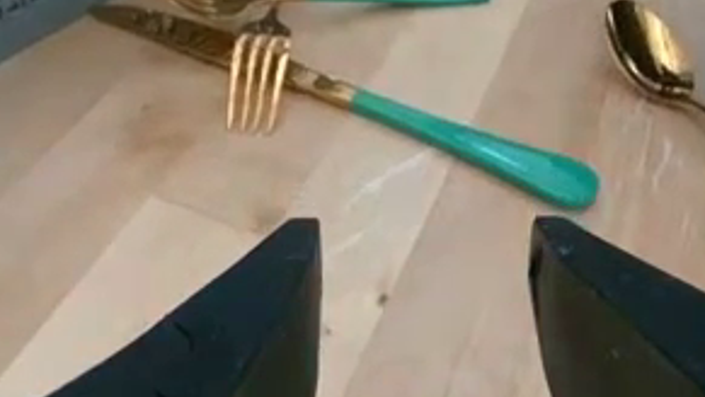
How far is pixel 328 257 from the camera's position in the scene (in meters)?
0.27

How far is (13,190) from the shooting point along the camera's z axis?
27.7 centimetres

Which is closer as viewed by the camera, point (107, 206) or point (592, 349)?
point (592, 349)

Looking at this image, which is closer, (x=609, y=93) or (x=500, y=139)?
(x=500, y=139)

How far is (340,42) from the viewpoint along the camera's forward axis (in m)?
0.34

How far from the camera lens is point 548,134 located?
31.0 cm

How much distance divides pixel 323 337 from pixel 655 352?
7.10 inches

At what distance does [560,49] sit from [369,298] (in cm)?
16.0

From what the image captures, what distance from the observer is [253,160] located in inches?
11.54

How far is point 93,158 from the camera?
290 millimetres

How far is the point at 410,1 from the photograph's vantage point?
36.2 cm

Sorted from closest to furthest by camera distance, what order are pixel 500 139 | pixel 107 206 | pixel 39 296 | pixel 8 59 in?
pixel 39 296 < pixel 107 206 < pixel 500 139 < pixel 8 59

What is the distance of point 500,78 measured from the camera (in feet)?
1.09

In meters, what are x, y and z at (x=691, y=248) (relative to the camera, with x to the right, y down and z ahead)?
(0.118, 0.017, 0.277)

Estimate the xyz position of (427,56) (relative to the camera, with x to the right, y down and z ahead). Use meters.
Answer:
(0.033, -0.062, 0.339)

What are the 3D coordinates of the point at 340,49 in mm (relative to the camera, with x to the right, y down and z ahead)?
(-5, -65, 339)

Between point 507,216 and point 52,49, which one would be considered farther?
point 52,49

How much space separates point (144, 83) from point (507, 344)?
0.579 feet

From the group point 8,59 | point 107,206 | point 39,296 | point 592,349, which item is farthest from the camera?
point 8,59

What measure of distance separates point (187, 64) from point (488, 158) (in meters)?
0.13

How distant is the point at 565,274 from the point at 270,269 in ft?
0.11

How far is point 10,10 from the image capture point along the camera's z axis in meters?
0.32

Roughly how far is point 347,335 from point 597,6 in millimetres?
219
